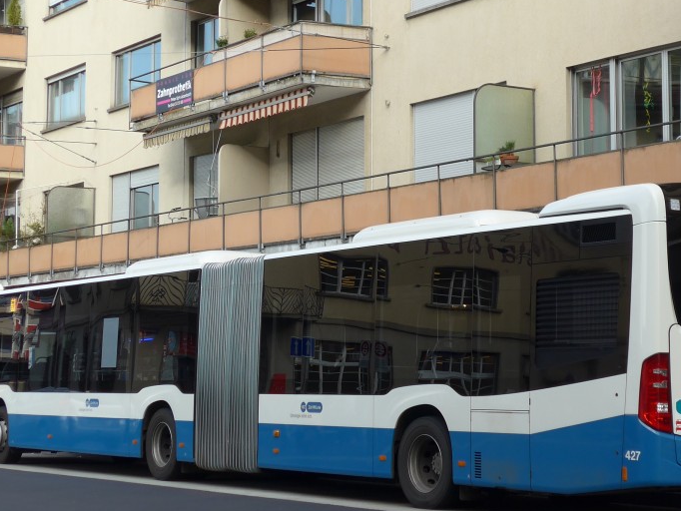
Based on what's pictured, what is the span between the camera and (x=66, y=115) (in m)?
39.8

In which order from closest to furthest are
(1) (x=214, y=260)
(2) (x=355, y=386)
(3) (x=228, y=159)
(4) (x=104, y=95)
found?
(2) (x=355, y=386) → (1) (x=214, y=260) → (3) (x=228, y=159) → (4) (x=104, y=95)

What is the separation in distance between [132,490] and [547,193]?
718 centimetres

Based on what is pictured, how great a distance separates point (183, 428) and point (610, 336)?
884cm

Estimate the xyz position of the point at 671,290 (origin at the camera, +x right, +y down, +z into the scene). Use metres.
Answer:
(2.99, 0.32, 12.74)

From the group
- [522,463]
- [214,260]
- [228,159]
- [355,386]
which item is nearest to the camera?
[522,463]

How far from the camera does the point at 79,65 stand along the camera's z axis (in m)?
39.0

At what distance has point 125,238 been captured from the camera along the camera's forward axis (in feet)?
108

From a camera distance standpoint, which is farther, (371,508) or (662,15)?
(662,15)

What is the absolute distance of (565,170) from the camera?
66.3ft

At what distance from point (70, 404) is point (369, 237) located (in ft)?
27.5

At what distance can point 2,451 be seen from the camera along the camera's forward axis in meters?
25.8

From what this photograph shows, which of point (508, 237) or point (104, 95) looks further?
point (104, 95)

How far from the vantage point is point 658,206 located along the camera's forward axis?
12742 mm

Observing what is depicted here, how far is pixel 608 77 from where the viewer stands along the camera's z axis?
22199 millimetres

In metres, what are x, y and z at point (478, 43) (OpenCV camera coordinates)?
(2.43, -3.73, 24.77)

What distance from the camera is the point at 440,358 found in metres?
15.3

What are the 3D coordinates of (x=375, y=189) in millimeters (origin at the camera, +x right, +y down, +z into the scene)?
(656, -1229, 26214)

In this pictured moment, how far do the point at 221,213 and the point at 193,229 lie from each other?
1.52 meters

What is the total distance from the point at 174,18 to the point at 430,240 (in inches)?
798

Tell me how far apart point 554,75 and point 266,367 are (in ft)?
25.5

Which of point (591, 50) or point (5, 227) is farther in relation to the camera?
point (5, 227)

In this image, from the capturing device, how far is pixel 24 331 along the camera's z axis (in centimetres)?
2500
